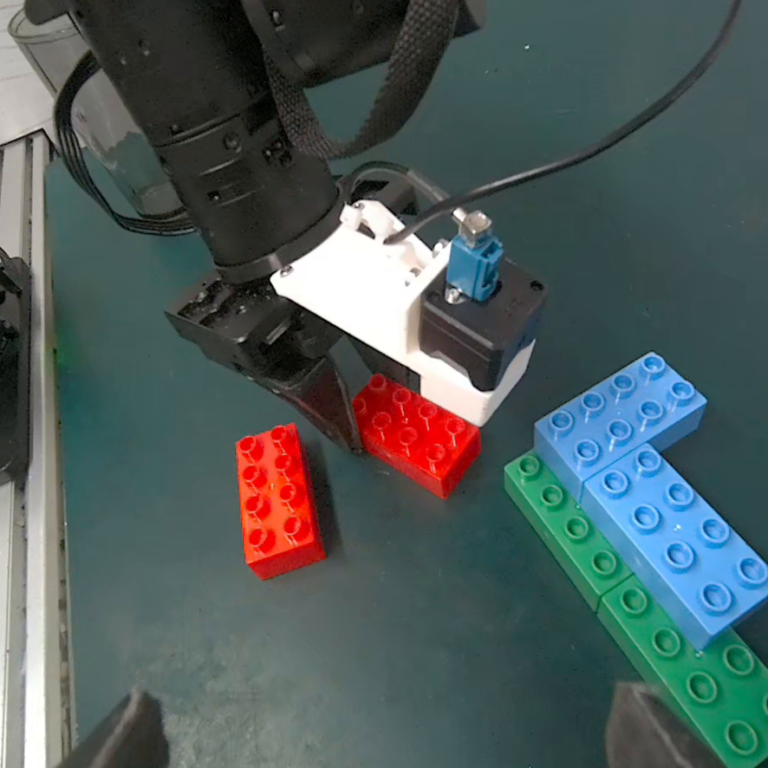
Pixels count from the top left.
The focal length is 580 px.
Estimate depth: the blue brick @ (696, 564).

Approximately 21.2 centimetres

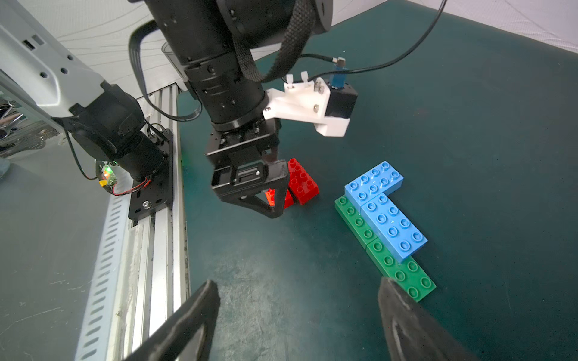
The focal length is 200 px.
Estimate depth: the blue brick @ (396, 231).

Approximately 21.7 centimetres

